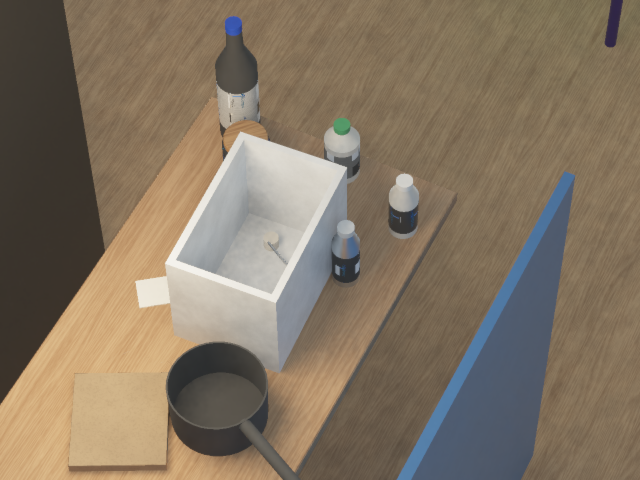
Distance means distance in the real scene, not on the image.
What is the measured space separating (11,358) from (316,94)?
42.58 inches

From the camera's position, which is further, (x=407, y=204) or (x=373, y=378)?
(x=373, y=378)

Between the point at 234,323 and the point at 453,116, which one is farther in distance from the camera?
the point at 453,116

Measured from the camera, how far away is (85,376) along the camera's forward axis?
351.5 cm

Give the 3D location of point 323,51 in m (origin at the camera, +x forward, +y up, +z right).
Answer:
(5.033, 0.460, 0.009)

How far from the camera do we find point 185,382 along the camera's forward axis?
11.524 feet

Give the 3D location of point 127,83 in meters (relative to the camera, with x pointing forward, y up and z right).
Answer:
(4.981, 0.378, -0.465)

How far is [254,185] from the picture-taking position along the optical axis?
365.3 cm

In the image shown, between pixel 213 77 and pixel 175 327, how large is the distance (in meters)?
1.53

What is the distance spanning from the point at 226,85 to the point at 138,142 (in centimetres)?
121.9

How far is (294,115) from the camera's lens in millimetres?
4919

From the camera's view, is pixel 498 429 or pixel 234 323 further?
pixel 498 429

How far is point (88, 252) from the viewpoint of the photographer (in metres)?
4.49

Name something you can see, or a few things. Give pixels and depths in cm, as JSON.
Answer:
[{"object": "tile", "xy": [153, 292], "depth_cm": 363.4}]

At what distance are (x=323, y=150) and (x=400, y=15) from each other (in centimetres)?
135.4

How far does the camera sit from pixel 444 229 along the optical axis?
15.495 feet

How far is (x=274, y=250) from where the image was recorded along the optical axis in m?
3.65

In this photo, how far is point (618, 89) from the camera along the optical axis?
4.96 m
